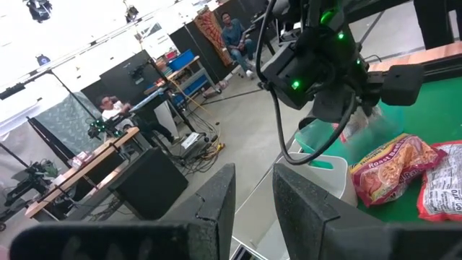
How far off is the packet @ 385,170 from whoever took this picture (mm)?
roughly 348 mm
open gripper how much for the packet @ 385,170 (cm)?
roughly 7.1 cm
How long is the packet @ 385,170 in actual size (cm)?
roughly 11.9 cm
